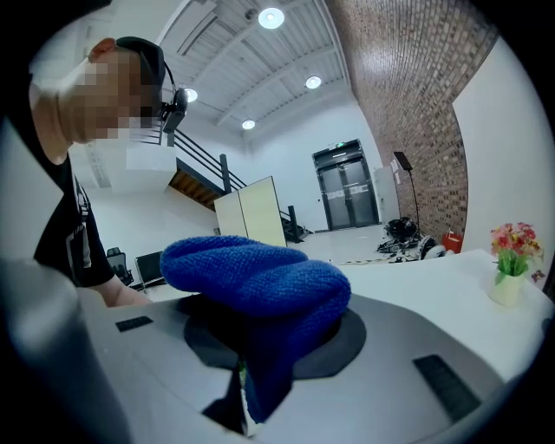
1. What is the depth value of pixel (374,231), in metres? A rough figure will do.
3.48 m, roughly.
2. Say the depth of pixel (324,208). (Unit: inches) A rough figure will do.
Pixel (324,208) sits about 202 in away.
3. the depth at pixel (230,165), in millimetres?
I'd estimate 5513 mm.
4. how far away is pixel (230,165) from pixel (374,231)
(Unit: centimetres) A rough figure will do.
It's about 618 cm.
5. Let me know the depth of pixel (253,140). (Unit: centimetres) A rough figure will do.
Depth: 639 cm.
